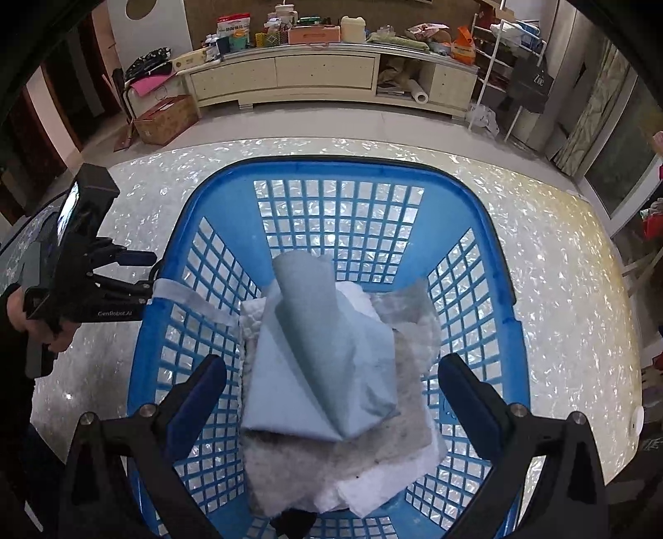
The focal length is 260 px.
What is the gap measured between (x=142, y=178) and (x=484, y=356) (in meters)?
0.539

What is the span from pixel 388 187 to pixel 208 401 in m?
0.151

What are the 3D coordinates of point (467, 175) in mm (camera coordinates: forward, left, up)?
(338, -212, 170)

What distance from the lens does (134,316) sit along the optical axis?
0.169m

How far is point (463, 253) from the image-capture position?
13.9 centimetres

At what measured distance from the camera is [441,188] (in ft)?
0.459

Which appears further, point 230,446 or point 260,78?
point 260,78

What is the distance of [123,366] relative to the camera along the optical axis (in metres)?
0.201

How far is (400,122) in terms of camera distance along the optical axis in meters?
1.163

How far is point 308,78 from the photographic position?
3.514ft

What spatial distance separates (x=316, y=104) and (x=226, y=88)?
567mm

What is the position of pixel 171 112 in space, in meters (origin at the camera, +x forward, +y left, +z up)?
(1.016, 0.956, 1.004)

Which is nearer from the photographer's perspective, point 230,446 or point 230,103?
point 230,446

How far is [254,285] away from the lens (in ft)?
0.677

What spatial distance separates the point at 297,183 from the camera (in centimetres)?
15.1

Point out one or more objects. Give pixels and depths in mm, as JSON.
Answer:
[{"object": "basket", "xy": [332, 170], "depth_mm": 141}]

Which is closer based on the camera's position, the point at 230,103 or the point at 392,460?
the point at 392,460

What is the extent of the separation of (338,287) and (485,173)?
37.3cm
